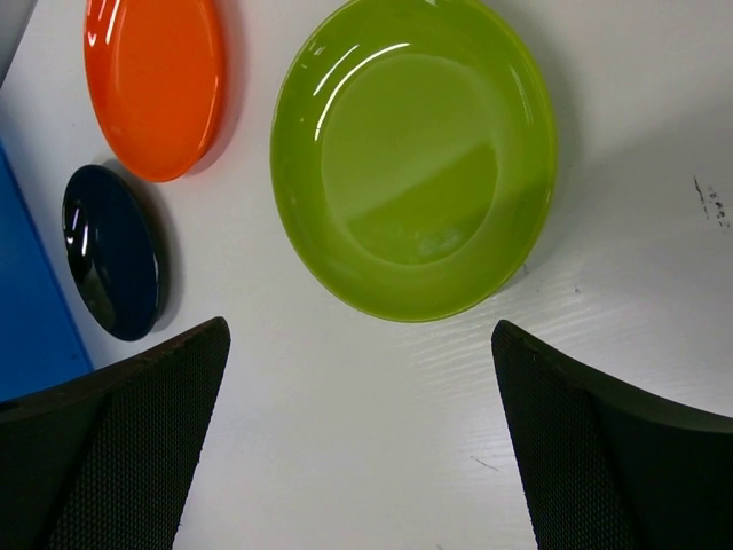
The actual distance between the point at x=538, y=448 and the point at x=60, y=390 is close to 10.4 cm.
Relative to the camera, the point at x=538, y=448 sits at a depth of 10.6 cm.
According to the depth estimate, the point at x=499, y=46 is 17.2 cm from the camera.
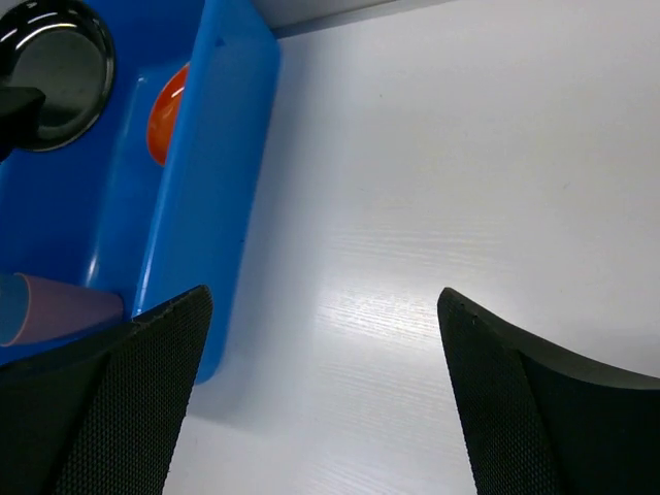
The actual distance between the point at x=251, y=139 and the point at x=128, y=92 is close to 33.0 cm.
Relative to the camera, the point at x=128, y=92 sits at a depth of 66.2 cm.
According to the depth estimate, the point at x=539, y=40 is 37.8 cm from the camera.
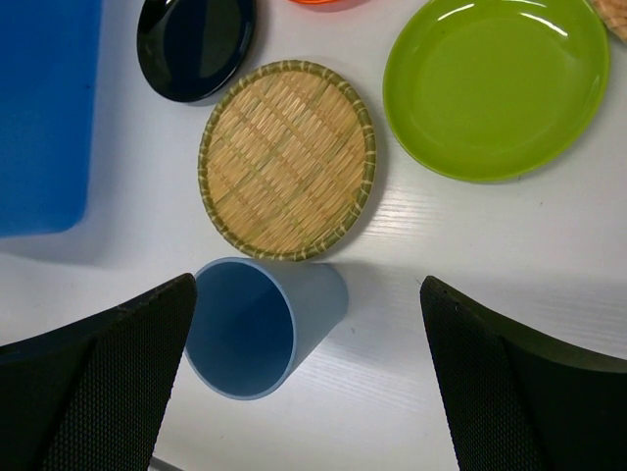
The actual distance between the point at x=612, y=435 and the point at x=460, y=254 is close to 25.5 cm.
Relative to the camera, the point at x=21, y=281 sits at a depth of 52.4 cm.
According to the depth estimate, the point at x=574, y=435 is 6.0 cm from the camera.
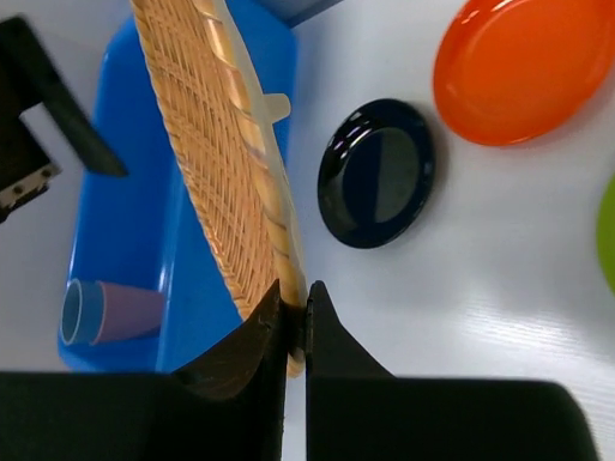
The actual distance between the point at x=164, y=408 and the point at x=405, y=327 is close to 40.4 cm.
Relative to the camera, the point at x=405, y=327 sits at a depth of 42.0 cm.
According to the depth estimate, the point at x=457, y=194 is 40.0 cm from the camera.
